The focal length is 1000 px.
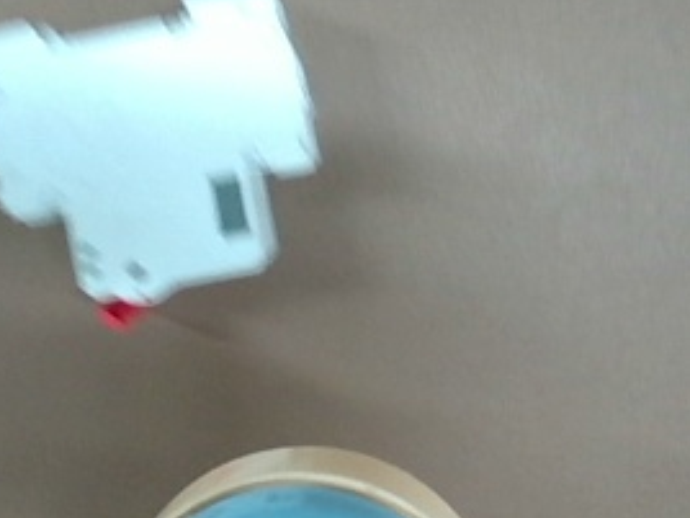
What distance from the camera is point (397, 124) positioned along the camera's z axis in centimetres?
26.9

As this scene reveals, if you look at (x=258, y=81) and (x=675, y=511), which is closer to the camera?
(x=258, y=81)

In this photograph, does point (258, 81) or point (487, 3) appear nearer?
point (258, 81)

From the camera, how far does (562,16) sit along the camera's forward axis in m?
0.27

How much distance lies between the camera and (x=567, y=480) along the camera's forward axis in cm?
27.7

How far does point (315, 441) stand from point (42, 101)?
116mm

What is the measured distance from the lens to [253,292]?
0.901 feet

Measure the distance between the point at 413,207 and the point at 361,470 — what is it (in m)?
0.13

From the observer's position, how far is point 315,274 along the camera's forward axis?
274mm

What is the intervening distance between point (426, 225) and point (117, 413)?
101mm

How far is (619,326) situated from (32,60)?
16.6 cm

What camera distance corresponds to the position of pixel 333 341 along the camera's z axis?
275 millimetres

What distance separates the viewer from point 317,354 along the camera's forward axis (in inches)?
10.85

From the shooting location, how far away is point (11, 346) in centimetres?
27.8

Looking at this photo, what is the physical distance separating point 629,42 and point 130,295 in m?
0.15

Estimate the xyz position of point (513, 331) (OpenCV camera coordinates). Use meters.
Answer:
(0.046, 0.020, 0.273)

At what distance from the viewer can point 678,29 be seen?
26.4 centimetres

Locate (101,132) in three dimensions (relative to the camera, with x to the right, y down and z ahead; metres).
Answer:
(-0.057, -0.030, 0.236)

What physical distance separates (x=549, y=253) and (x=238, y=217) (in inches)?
3.46

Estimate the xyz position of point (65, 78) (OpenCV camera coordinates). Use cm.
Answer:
(-6.5, -4.2, 23.5)
